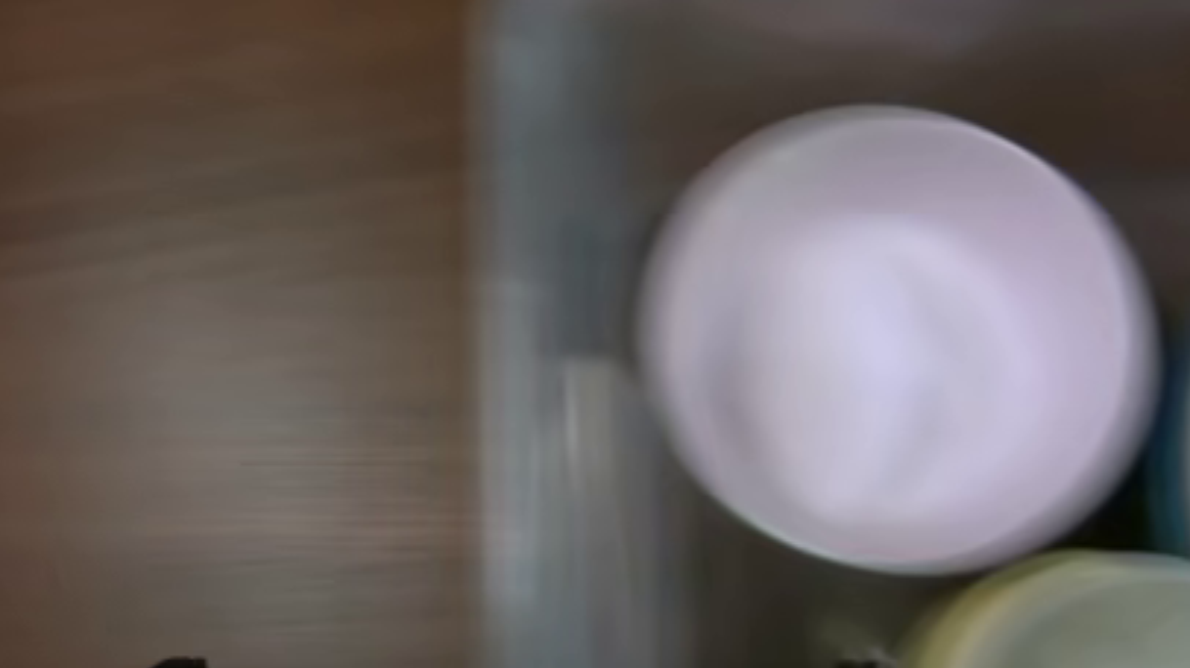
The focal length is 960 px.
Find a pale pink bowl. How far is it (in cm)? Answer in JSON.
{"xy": [895, 320], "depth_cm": 28.3}
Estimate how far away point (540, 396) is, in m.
0.200
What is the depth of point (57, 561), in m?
0.350
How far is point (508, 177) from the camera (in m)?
0.207
